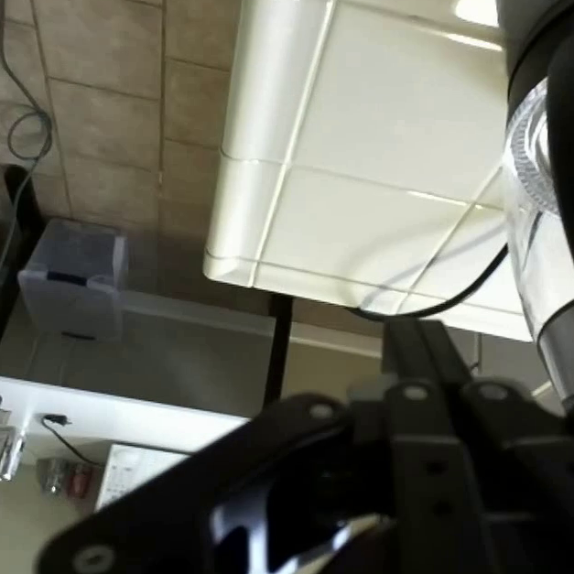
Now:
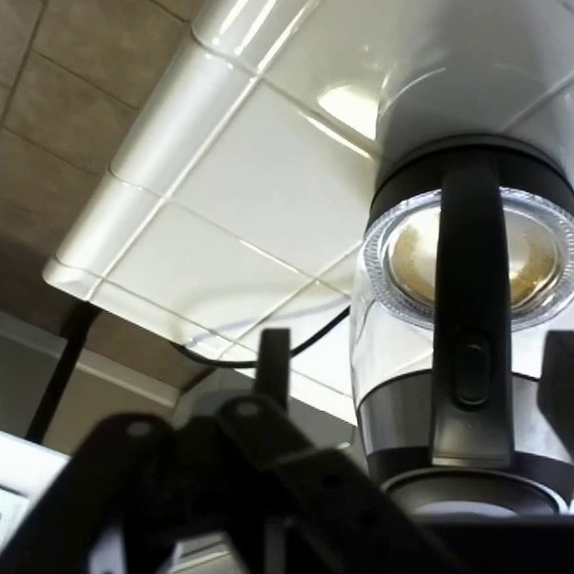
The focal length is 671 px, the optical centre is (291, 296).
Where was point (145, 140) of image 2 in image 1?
[245, 111]
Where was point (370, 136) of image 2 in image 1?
[488, 21]
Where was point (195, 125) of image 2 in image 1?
[288, 77]
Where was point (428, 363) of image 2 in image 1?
out of view
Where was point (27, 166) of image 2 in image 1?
[194, 167]
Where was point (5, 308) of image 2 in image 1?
[216, 302]
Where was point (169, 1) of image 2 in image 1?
out of view
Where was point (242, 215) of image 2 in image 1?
[370, 157]
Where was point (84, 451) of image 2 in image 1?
on the gripper
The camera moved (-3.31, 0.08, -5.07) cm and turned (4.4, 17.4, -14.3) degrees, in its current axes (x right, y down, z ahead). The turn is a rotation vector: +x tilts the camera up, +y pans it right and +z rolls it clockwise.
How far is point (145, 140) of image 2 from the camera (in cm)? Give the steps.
Same point in image 1: (245, 111)
Lens distortion: small
Corrected for the turn = (245, 111) rotated by (-4.4, -17.4, 14.3) degrees = (79, 124)
Parallax in x = 79 − 145 = -66 px
Pixels from centre = 79 − 291 = -212 px
Depth = (focal length × move right − pixels from centre × move ahead) ÷ parallax = (671 × (-3.31) − (-212) × (-5.07)) ÷ (-66) = (-2221.01 − 1074.84) ÷ (-66) = -3295.85 ÷ (-66) = 49.9 cm
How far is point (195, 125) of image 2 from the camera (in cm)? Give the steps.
Same point in image 1: (288, 77)
Lens distortion: small
Corrected for the turn = (288, 77) rotated by (-4.4, -17.4, 14.3) degrees = (132, 106)
Parallax in x = 132 − 195 = -63 px
Pixels from centre = 132 − 291 = -159 px
Depth = (focal length × move right − pixels from centre × move ahead) ÷ parallax = (671 × (-3.31) − (-159) × (-5.07)) ÷ (-63) = (-2221.01 − 806.13) ÷ (-63) = -3027.14 ÷ (-63) = 48.0 cm
